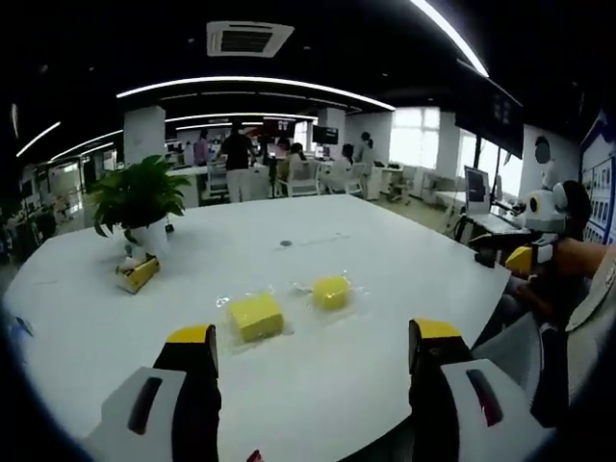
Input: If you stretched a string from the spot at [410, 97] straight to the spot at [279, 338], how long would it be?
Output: around 18.0 feet
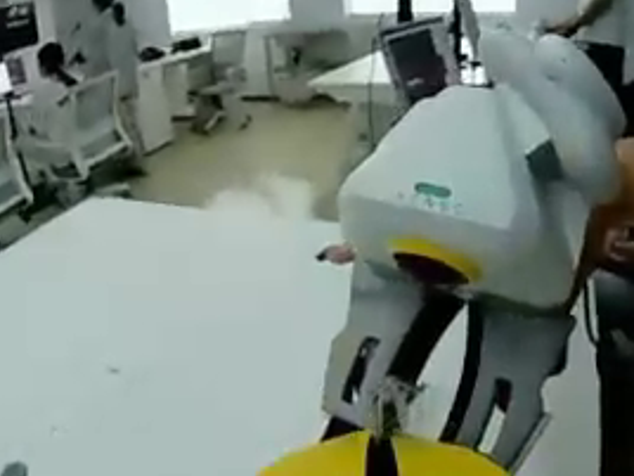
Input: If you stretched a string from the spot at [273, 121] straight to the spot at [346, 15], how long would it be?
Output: around 4.4 feet
